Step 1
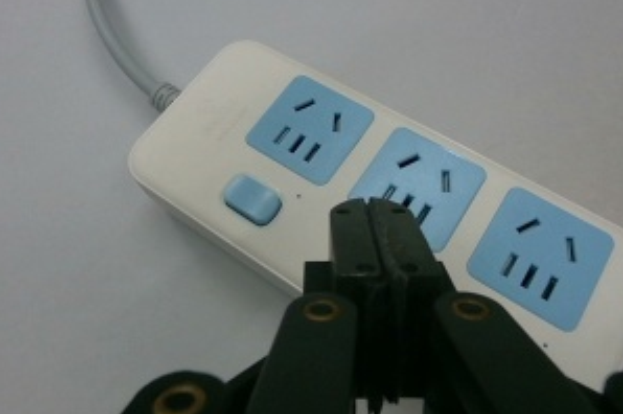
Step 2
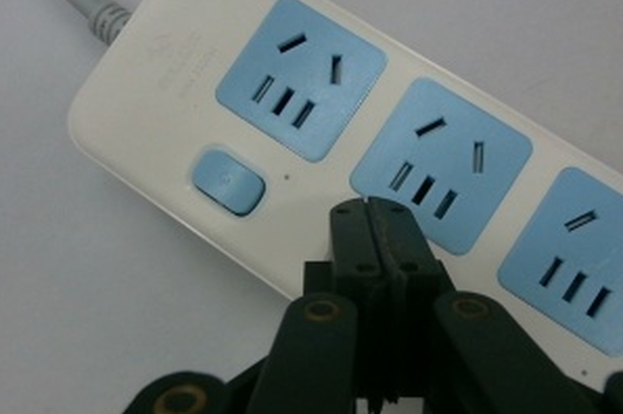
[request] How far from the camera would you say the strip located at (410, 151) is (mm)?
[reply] It's roughly 113 millimetres from the lens.
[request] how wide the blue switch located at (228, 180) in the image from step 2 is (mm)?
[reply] Maybe 11 millimetres.
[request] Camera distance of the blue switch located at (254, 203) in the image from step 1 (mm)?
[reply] The depth is 146 millimetres.
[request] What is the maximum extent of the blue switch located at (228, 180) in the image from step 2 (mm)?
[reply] It's 18 millimetres long.
